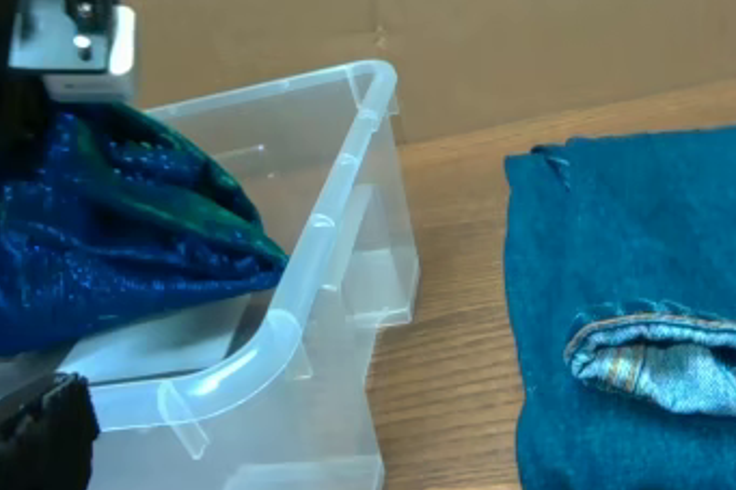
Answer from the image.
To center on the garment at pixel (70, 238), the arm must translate left.
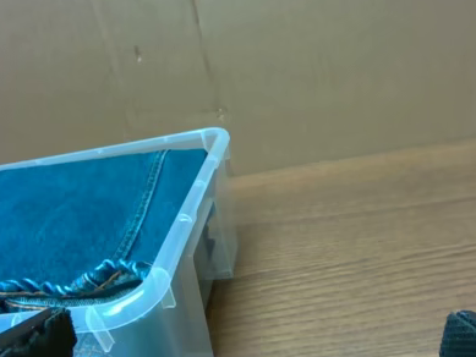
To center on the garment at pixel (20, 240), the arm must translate left.
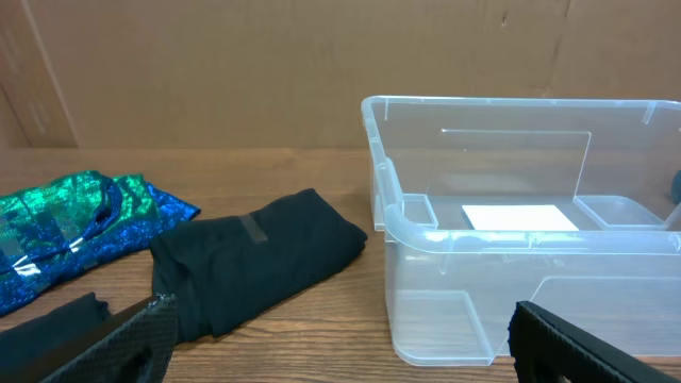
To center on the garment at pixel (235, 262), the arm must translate left.
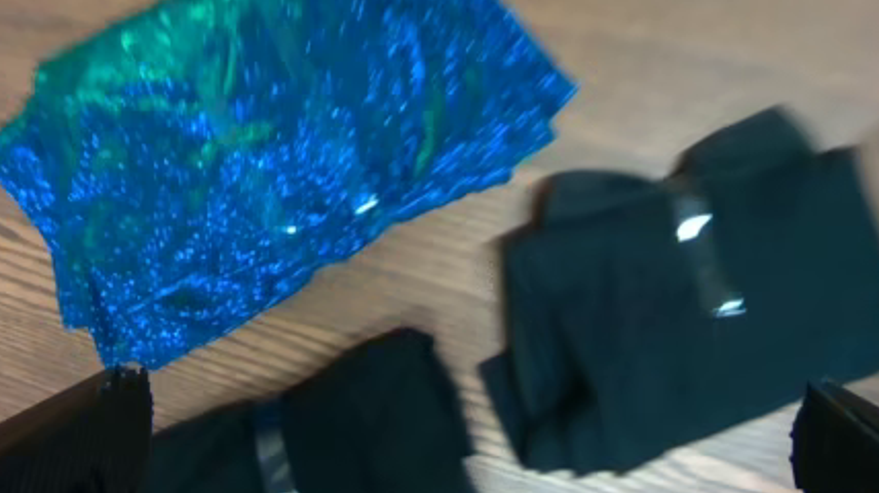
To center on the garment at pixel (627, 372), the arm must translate right.
